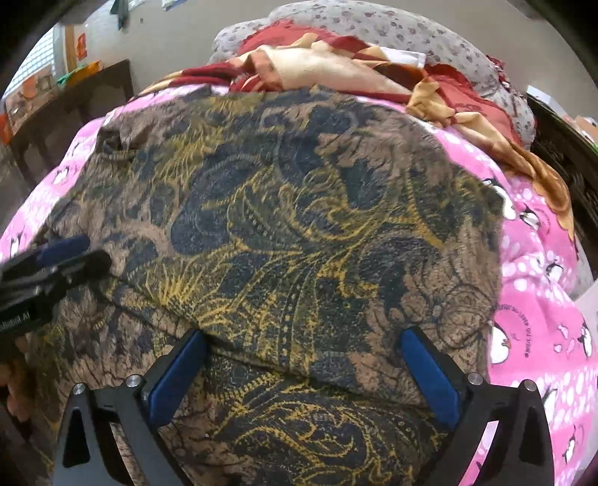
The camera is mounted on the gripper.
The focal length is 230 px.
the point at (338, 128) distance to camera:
14 centimeters.
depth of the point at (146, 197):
15 centimeters.
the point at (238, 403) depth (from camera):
9 centimeters.
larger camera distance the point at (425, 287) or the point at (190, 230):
The point at (190, 230).
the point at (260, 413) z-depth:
9 centimeters.
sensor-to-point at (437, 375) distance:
7 centimeters.
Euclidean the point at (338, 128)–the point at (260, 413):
18 centimeters.
